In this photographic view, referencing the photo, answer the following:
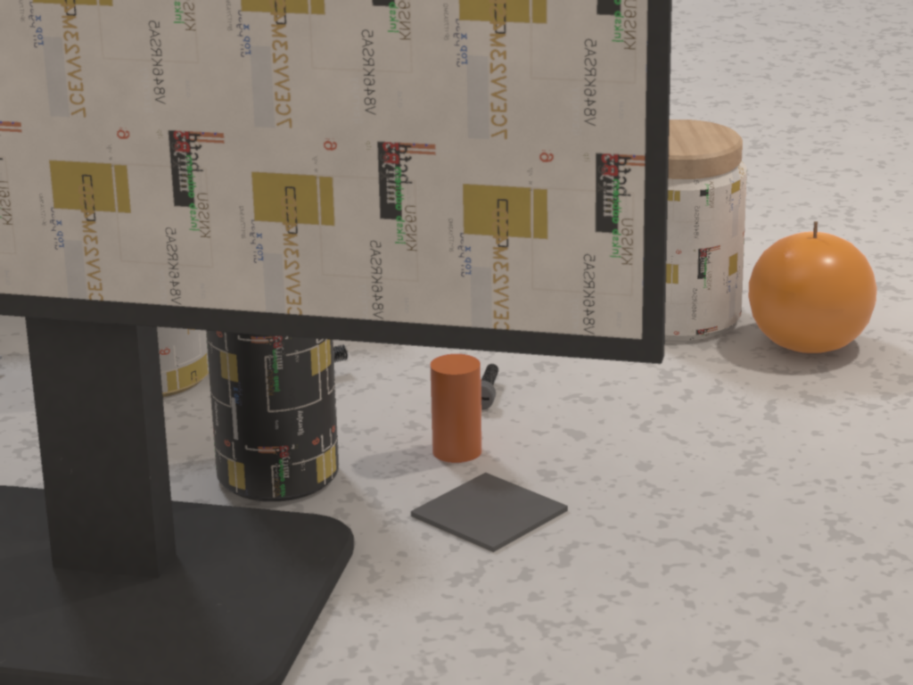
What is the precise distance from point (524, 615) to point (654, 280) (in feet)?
0.65

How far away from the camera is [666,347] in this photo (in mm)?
1295

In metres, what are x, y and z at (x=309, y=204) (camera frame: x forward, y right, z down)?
(0.922, -0.064, -0.060)

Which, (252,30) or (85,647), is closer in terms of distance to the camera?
(252,30)

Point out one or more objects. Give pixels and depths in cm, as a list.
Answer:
- can [273,414]: 109.7 cm
- bolt [489,385]: 121.6 cm

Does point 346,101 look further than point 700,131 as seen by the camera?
No

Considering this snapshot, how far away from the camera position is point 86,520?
3.370ft

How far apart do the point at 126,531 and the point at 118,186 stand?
0.18 meters

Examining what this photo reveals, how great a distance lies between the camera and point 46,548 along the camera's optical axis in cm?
106.1

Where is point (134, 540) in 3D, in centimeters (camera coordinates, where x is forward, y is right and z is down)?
(102.6, -15.6, 9.6)

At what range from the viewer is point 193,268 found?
3.109ft

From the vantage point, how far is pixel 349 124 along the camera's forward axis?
2.962ft

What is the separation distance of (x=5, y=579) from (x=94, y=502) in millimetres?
60

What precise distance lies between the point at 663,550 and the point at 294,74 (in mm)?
324

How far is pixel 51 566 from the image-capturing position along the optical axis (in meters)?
1.04

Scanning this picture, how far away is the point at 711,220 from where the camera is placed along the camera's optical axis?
1268mm

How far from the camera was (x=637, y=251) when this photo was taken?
2.943 ft

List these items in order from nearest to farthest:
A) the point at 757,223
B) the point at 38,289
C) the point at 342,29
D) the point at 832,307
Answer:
the point at 342,29 < the point at 38,289 < the point at 832,307 < the point at 757,223
